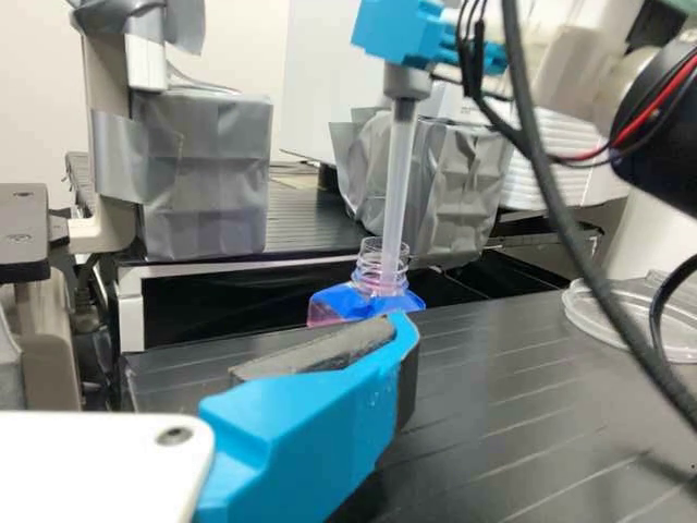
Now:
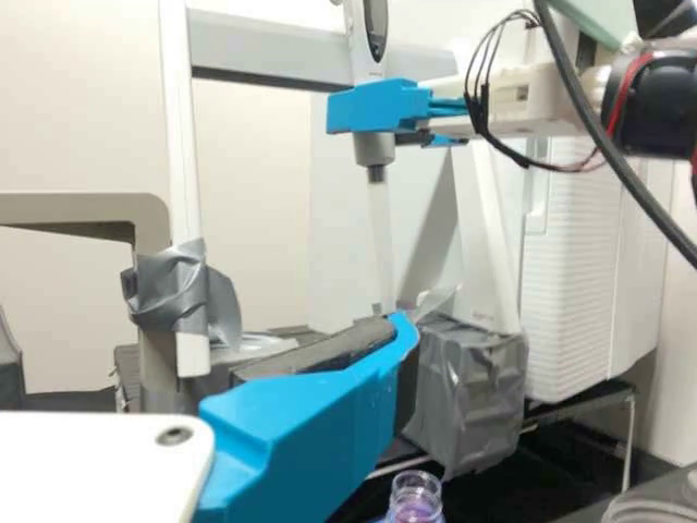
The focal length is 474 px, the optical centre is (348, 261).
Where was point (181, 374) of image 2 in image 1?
[134, 83]
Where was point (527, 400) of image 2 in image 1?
[501, 210]
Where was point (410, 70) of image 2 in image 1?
out of view
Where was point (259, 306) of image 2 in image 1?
hidden
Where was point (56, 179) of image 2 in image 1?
out of view
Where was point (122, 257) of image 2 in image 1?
[73, 64]
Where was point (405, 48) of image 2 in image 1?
out of view
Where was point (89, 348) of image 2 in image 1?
[40, 163]
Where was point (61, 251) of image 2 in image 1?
[3, 47]
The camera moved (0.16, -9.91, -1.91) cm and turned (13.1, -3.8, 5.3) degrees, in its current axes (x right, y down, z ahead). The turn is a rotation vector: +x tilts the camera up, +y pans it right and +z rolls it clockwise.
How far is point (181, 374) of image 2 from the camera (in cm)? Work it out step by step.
Same point in image 1: (134, 83)
Lens distortion: small
Corrected for the turn = (134, 83) rotated by (-13.1, 3.8, -5.3) degrees = (171, 219)
Disparity in y = 219 - 374 = -155 px
Pixels from centre = 219 - 261 = -42 px
Depth = (focal length * move down - pixels from centre * move ahead) / disparity = (474 * (-9.91) - (-42) * (-1.91)) / (-155) = (-4697.34 - 80.22) / (-155) = -4777.56 / (-155) = 30.8 cm
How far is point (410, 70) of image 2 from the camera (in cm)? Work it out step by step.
Same point in image 1: out of view, so can't triangulate
Depth by eye ≈ 45.0 cm
